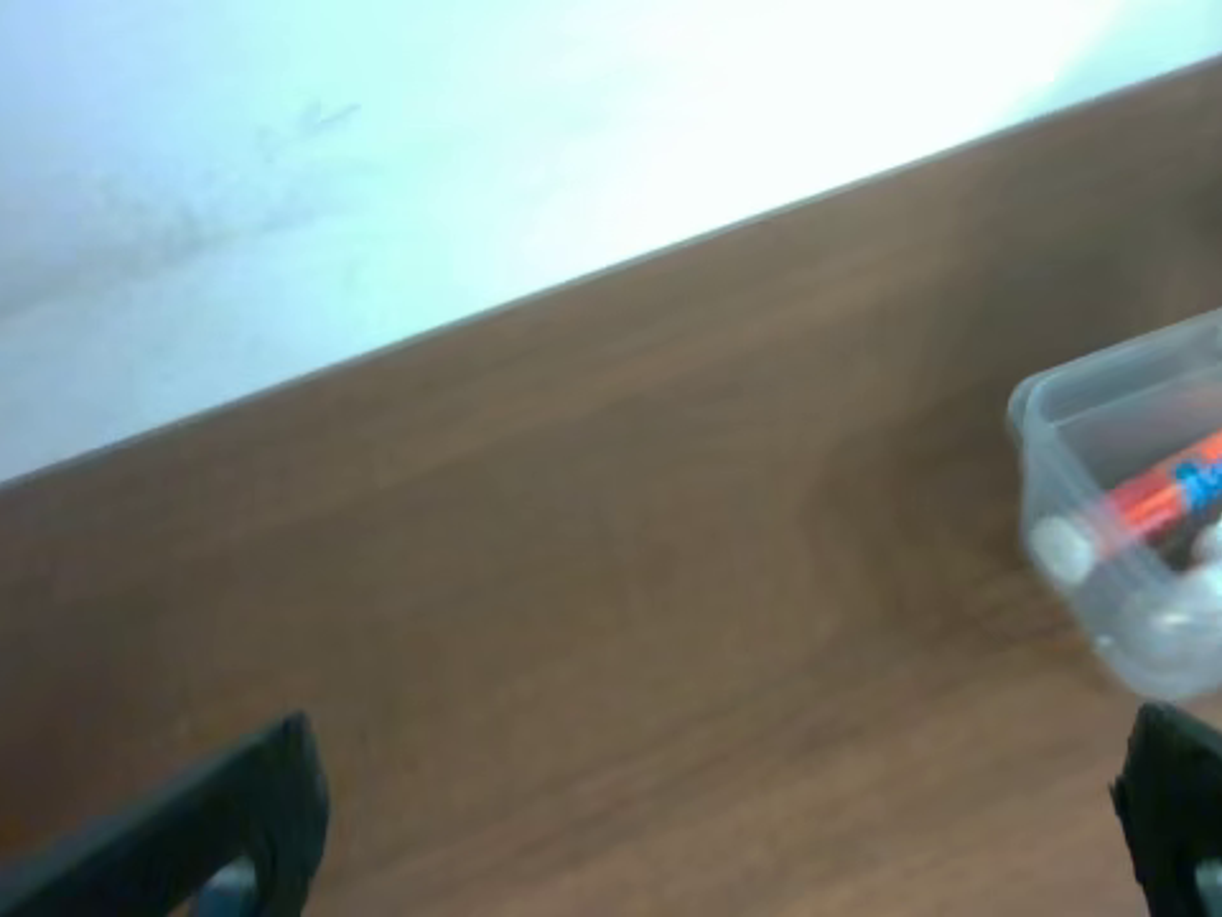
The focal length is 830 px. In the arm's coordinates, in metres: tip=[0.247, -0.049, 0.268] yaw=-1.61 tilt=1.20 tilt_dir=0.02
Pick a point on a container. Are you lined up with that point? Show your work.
Container: at (1029, 406)
Where the gripper would land if it went straight down: below the image
Offset right in the image ≈ 0.103 m
Offset up in the image ≈ 0.221 m
Image right, in the arm's axes = (cos(yaw), sin(yaw)) = (cos(-1.61), sin(-1.61)) = (-0.039, -0.999)
Image up, in the arm's axes = (-sin(yaw), cos(yaw)) = (0.999, -0.039)
Move = offset right · image right + offset up · image up = 0.103 · (-0.039, -0.999) + 0.221 · (0.999, -0.039) = (0.217, -0.112) m
Goal = tip + move = (0.247, -0.049) + (0.217, -0.112) = (0.464, -0.161) m
Distance to move = √(0.217² + (-0.112)²) = 0.244 m
Lined up (within 0.02 m)? 0.244 ≥ 0.02, so no
